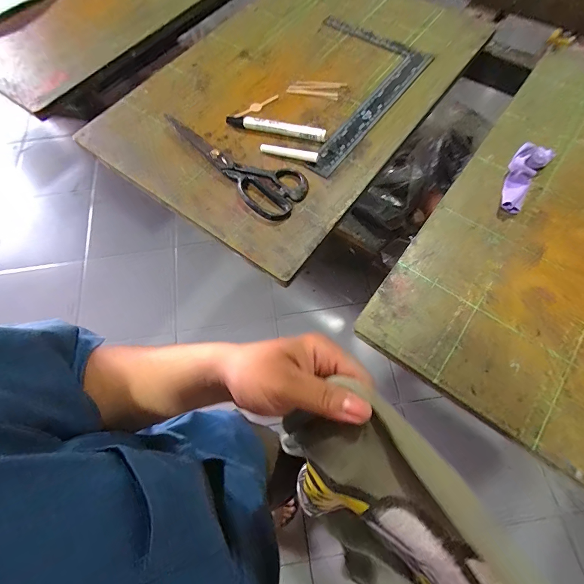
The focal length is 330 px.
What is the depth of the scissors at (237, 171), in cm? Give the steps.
Edge pixels: (169, 121), (308, 181)
True size across the view: about 20.4 cm
Size in pixels = sqrt((308 - 169)^2 + (181 - 121)^2) = 151 px
Distance = focal length * true size / size in pixels = 330 * 20.4 / 151 = 44.6 cm
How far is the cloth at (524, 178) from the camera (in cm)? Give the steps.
Edge pixels: (541, 146), (501, 209)
True size across the view: about 9.6 cm
Size in pixels = sqrt((541 - 501)^2 + (209 - 146)^2) = 75 px
Distance = focal length * true size / size in pixels = 330 * 9.6 / 75 = 42.2 cm
